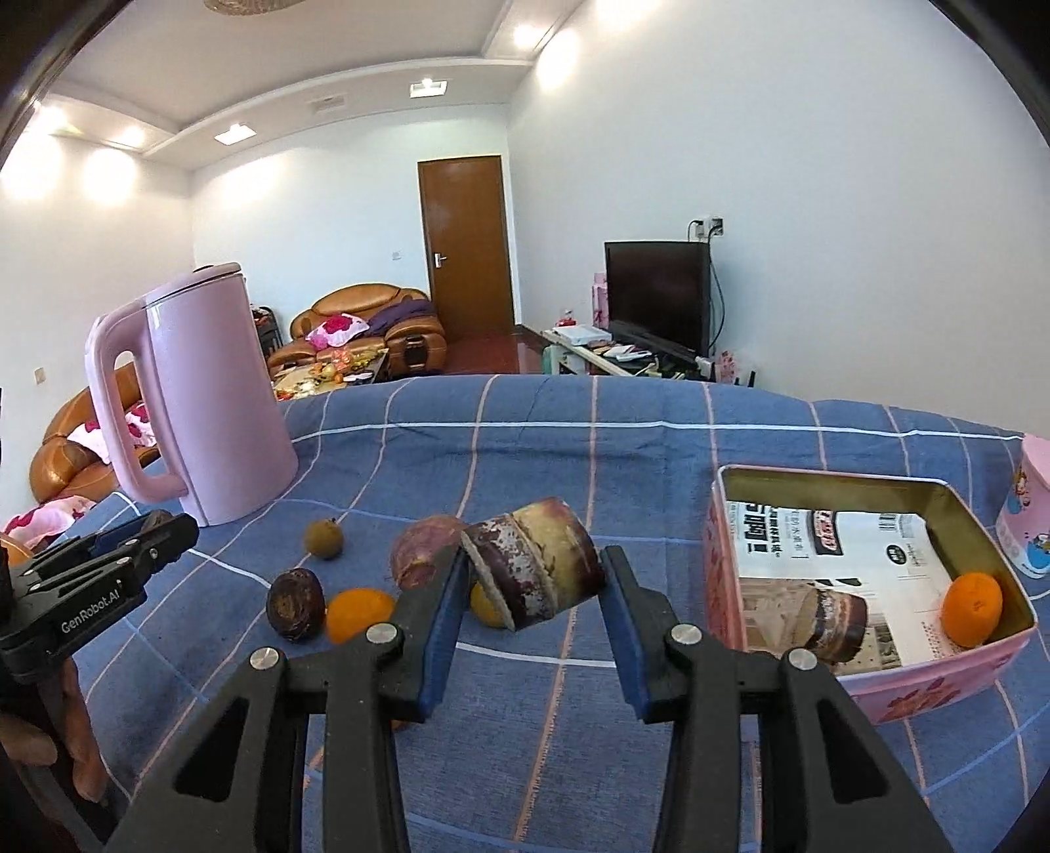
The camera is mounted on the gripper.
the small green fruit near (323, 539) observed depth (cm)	23.5
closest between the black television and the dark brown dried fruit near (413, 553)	dark brown dried fruit
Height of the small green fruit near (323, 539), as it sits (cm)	2.0
